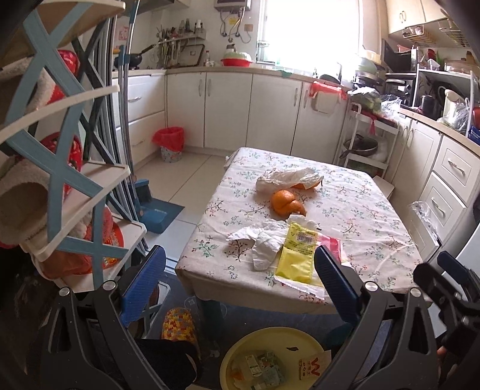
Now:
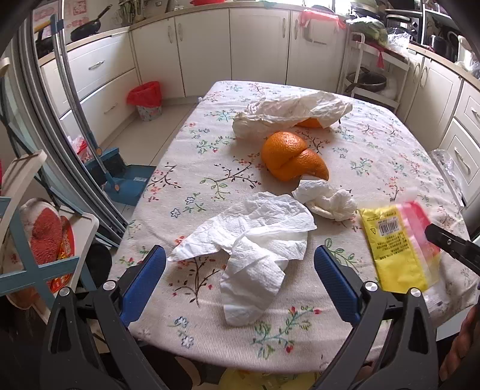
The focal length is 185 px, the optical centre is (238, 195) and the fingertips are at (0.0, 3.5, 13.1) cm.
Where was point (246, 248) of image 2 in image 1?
[264, 235]
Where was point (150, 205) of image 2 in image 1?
[211, 218]
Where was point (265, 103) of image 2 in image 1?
[275, 173]
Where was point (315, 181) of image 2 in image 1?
[297, 215]
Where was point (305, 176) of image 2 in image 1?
[293, 213]
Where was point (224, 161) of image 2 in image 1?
[250, 203]
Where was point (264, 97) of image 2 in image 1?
[275, 167]
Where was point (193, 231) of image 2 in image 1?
[237, 231]
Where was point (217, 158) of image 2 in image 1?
[246, 201]
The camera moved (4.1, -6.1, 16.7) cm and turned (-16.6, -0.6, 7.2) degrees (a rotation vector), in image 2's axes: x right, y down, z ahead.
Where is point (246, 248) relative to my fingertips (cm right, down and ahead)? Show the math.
In image 1: (264, 235)
Lens distortion: small
Without the rotation = (264, 235) rotated by (16.6, 0.6, -7.2) degrees = (267, 177)
Parallax in y = 177 - 248 = -71 px
Pixels from centre = 177 - 195 = -18 px
Depth = (focal length * move down - pixels from centre * move ahead) / parallax = (185 * (-6.1) - (-18) * 16.7) / (-71) = (-1128.5 - (-300.6)) / (-71) = -827.9 / (-71) = 11.7 cm
Right of the camera = (x - centre x) * depth / focal length = (246 - 238) * 11.7 / 185 = 0.5 cm
Down from the camera = (y - centre y) * depth / focal length = (248 - 195) * 11.7 / 185 = 3.4 cm
Offset = (right, down, depth) - fingertips = (0.5, 3.4, 11.7) - (0.0, 3.5, 13.1) = (0.5, -0.1, -1.4) cm
Between the fingers? yes
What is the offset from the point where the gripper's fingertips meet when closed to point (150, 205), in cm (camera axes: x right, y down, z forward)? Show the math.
In image 1: (211, 218)
Lens distortion: too large to triangulate
Estimated depth ~ 17.1 cm
Right of the camera ~ -8.8 cm
Down from the camera ~ 1.0 cm
Offset = (right, down, depth) - fingertips = (-8.8, 1.0, 17.1) - (0.0, 3.5, 13.1) = (-8.8, -2.5, 4.0) cm
Between the fingers? no
